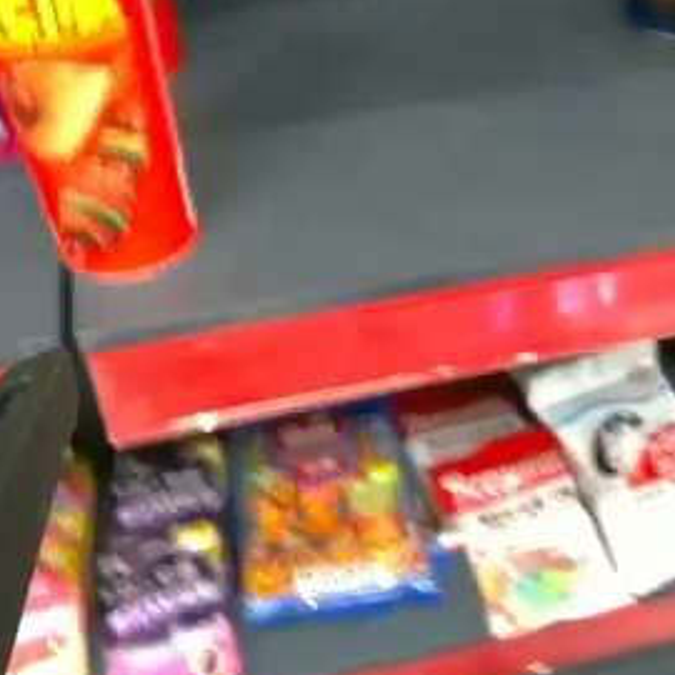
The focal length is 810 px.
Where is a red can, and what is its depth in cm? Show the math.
Position in the image: (76, 103)
Edge pixels: (10, 123), (169, 78)
Size in the image = sqrt((169 - 10)**2 + (123 - 78)**2) = 165 px
Physical size ~ 6.2 cm
Distance = focal length * physical size / size in the image = 810 * 6.2 / 165 = 30.4 cm
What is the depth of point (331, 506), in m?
0.712
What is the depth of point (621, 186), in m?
0.374
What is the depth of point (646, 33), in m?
0.476
